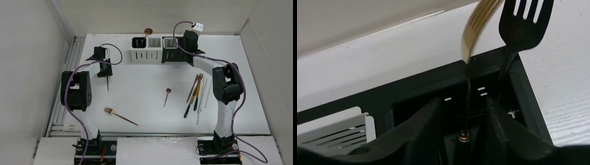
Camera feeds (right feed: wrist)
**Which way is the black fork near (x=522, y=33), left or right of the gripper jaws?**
right

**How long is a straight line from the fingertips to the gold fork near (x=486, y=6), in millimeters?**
58

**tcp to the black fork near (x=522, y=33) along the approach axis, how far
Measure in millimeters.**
16

